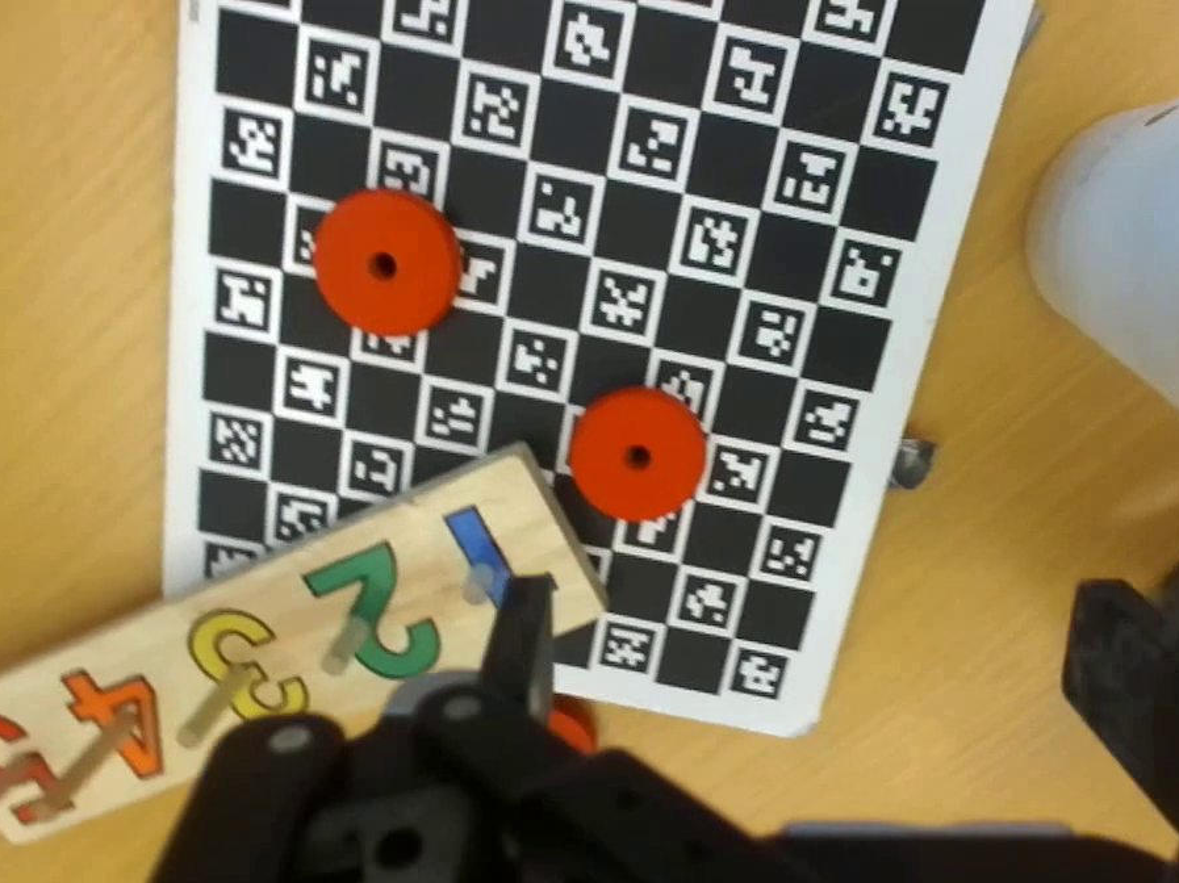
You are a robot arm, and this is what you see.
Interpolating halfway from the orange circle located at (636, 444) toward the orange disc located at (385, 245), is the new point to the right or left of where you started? left
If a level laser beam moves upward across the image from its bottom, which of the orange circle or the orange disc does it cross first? the orange circle
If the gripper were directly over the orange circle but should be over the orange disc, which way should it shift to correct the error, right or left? left
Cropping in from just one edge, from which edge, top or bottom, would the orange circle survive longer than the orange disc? top
